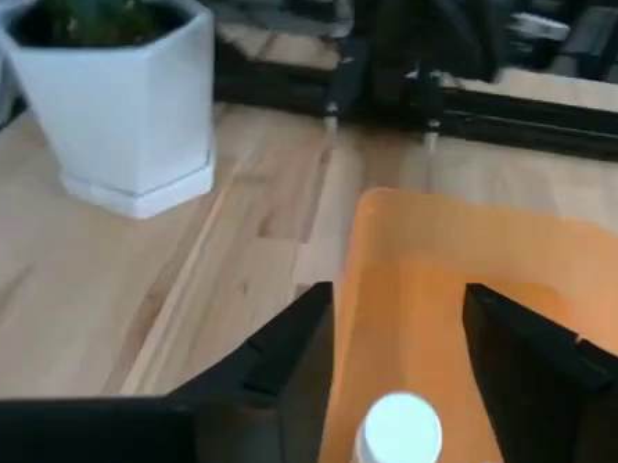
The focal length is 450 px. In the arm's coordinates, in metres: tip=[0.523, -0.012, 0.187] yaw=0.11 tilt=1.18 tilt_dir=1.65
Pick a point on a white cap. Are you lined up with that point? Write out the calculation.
White cap: at (399, 434)
Where the gripper would land, going straight down: below the image
Gap right in the image ≈ 0.017 m
Gap up in the image ≈ 0.014 m
Image right, in the arm's axes = (cos(yaw), sin(yaw)) = (cos(0.11), sin(0.11)) = (0.994, 0.110)
Image up, in the arm's axes = (-sin(yaw), cos(yaw)) = (-0.110, 0.994)
Move = gap right · image right + gap up · image up = 0.017 · (0.994, 0.110) + 0.014 · (-0.110, 0.994) = (0.015, 0.016) m
Target = tip + move = (0.523, -0.012) + (0.015, 0.016) = (0.538, 0.004) m
Length of the move = √(0.015² + 0.016²) = 0.022 m
Lined up (within 0.02 m)? 0.022 ≥ 0.02, so no
